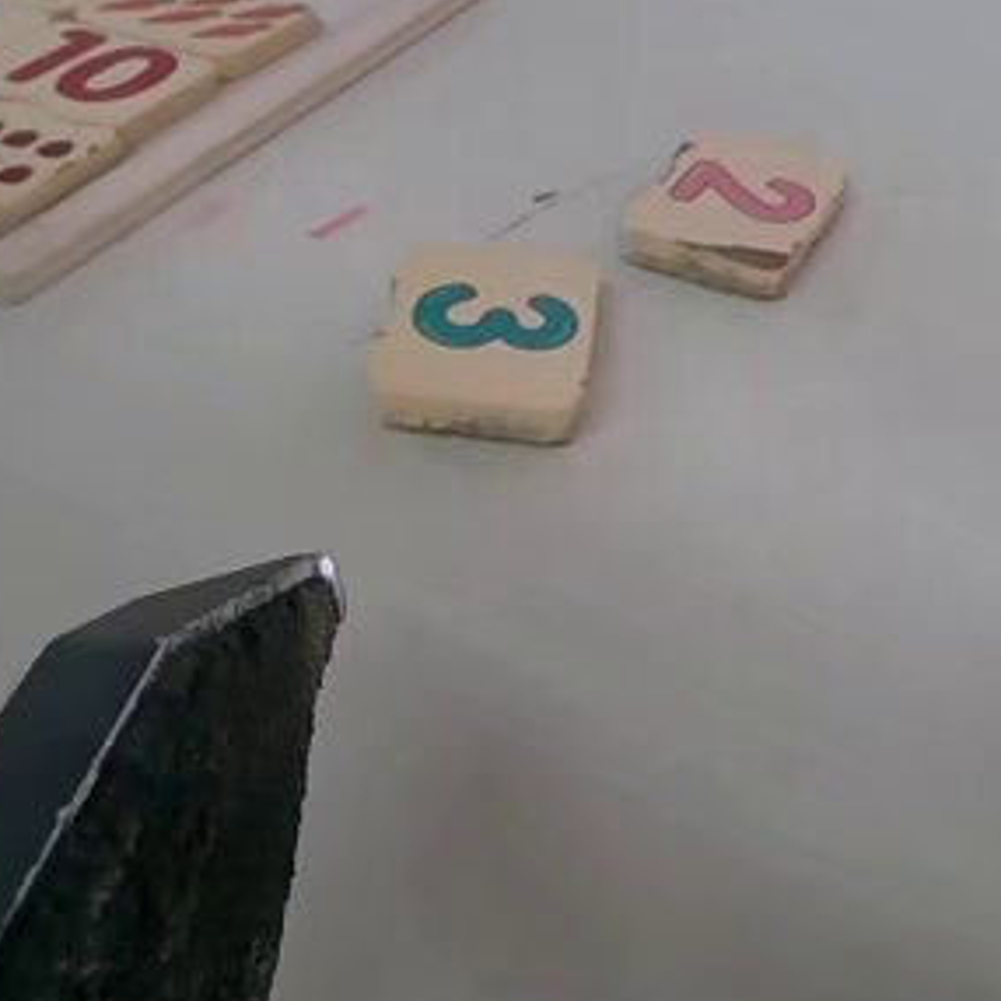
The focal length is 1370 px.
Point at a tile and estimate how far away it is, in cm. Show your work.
Location: (484, 344)
Opposite edges: (382, 329), (591, 352)
Span in pixels = √((591 - 382)² + (352 - 329)²) = 210 px
Actual span ≈ 2.6 cm
Distance = focal length · actual span / span in pixels = 1370 · 2.6 / 210 = 17.0 cm
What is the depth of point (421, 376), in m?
0.165
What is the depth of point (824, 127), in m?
0.227
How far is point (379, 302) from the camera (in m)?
0.186
